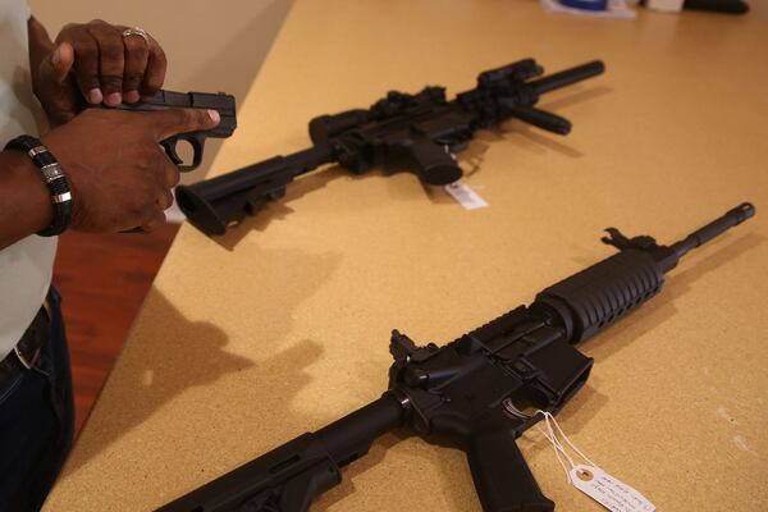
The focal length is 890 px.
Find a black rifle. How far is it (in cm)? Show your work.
Location: (388, 140)
Edge pixels: (181, 205), (603, 67)
Size in the image = √((603 − 181)² + (205 − 67)²) = 444 px
True size ≈ 71.5 cm
Depth = focal length × true size / size in the image = 890 × 71.5 / 444 = 143.3 cm
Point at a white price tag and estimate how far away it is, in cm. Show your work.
Location: (465, 196)
Edge pixels: (447, 184), (485, 206)
Size in the image = √((485 − 447)² + (206 − 184)²) = 44 px
True size ≈ 6.9 cm
Depth = focal length × true size / size in the image = 890 × 6.9 / 44 = 139.6 cm
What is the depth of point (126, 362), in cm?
107.5
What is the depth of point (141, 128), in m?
1.008
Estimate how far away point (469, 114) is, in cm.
152.1
